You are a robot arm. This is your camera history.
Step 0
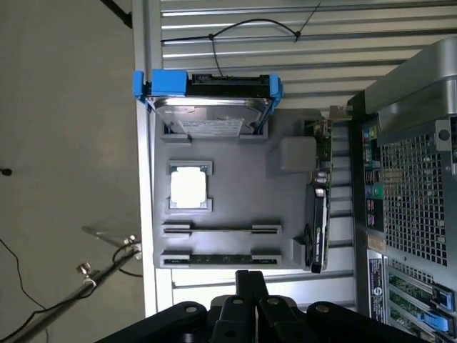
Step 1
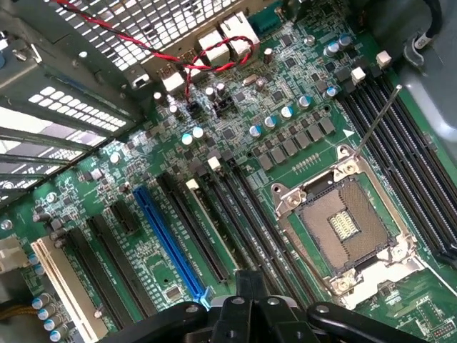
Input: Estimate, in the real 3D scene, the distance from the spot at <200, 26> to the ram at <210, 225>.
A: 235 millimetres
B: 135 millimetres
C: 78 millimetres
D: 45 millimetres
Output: B
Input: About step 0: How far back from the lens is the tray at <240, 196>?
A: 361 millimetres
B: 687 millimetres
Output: A
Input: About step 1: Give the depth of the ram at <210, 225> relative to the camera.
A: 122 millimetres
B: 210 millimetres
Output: B
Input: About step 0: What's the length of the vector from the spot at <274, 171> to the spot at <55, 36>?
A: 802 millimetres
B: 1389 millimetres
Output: B
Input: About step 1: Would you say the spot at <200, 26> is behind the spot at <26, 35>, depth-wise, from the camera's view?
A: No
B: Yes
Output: B
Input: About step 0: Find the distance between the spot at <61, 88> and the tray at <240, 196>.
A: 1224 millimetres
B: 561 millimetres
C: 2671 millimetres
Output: A
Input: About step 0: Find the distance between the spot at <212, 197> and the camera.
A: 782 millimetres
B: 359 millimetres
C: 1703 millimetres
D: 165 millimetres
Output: B
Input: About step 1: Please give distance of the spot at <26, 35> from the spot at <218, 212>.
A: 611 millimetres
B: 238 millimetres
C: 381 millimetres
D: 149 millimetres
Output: D
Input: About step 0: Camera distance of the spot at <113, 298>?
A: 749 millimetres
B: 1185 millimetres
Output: B
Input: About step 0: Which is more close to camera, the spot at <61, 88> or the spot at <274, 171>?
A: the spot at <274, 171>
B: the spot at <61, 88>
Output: A
